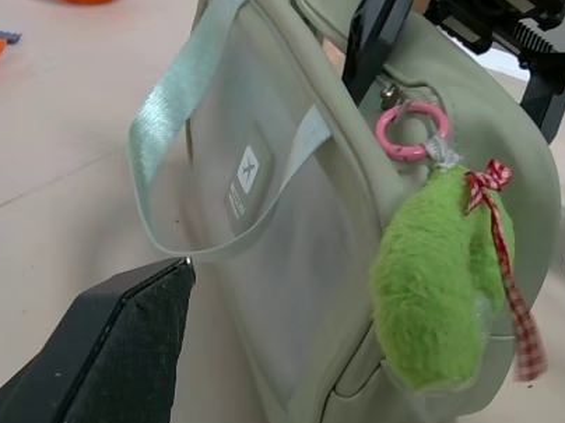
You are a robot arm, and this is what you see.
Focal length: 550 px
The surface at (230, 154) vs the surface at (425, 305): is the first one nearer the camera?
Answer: No.
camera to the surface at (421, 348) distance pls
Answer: ~129 mm.
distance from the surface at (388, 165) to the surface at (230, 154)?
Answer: ~127 mm.
